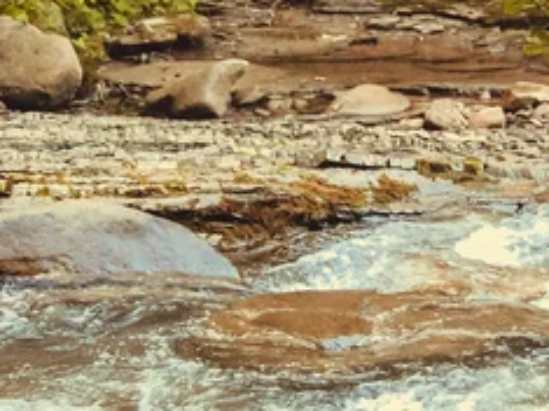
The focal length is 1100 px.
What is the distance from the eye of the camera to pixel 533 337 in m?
5.14

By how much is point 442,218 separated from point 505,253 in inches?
27.0

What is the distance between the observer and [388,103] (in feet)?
35.2

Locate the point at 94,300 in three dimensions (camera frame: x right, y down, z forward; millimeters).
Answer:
(-952, 509, 6025)

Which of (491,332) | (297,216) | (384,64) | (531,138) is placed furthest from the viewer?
(384,64)

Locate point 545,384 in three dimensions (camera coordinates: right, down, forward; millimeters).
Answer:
(1189, 786, 4730)

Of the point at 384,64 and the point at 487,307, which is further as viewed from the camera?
the point at 384,64

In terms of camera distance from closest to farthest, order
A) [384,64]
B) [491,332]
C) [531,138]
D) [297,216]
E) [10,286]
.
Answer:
[491,332] < [10,286] < [297,216] < [531,138] < [384,64]

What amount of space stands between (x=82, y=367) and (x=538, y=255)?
309cm

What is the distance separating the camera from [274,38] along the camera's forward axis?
46.8ft

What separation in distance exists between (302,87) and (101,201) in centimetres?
521

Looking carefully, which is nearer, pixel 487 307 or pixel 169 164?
pixel 487 307

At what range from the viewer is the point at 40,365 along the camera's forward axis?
522cm

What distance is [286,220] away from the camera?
292 inches

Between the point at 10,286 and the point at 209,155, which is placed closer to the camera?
the point at 10,286

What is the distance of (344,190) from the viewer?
7.80 metres

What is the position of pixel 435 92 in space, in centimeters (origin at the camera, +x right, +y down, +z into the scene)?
(168, -118, 1146)

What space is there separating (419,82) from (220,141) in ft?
11.9

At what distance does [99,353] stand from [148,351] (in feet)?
0.75

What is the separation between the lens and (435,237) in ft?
23.5

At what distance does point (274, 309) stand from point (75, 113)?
5.53 metres

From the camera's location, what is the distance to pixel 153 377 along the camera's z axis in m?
5.03

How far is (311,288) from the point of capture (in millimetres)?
6413
